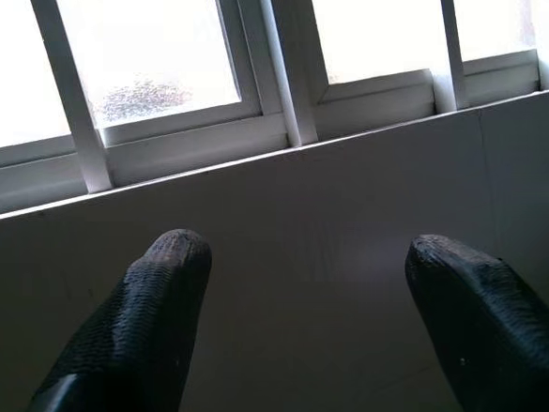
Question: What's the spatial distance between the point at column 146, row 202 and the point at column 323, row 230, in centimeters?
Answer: 13.8

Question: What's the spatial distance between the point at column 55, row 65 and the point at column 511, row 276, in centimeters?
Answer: 33.3

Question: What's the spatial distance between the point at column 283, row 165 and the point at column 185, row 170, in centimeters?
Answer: 10.9

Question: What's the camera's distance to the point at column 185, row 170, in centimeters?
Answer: 36.0

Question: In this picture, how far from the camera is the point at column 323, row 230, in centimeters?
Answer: 31.3

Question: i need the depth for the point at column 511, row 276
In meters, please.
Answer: 0.070

